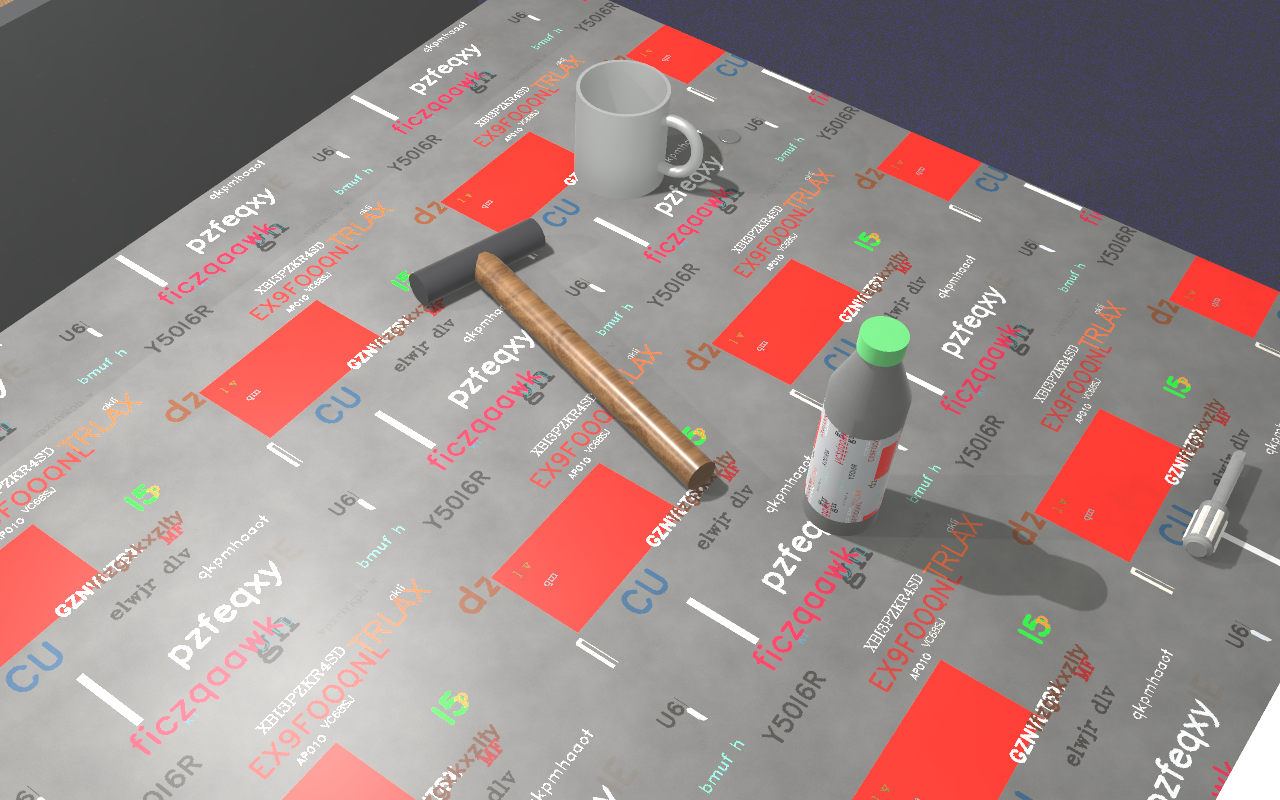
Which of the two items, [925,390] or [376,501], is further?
[925,390]

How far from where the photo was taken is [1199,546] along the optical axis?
0.935 meters

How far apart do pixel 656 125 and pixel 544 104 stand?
0.164 metres

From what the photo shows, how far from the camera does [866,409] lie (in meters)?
0.852

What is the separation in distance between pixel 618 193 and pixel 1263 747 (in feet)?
2.485

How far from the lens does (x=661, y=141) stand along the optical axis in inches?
44.95

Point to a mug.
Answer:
[627,140]

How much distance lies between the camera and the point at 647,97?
1.168 meters

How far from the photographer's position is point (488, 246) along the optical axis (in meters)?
1.077

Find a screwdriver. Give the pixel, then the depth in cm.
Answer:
(1213, 512), 94.8 cm

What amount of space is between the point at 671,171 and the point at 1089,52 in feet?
5.459

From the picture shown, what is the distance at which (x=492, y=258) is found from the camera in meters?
1.070

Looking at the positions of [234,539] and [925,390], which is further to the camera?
[925,390]

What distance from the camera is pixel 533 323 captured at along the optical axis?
1.033m

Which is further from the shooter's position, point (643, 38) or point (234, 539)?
point (643, 38)

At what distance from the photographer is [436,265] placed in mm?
1060

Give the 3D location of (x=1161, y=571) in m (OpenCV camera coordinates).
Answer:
(0.351, 0.115, 0.938)

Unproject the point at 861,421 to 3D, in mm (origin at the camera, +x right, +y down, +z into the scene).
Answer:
(136, 13, 857)

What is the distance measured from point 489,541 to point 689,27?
5.880ft
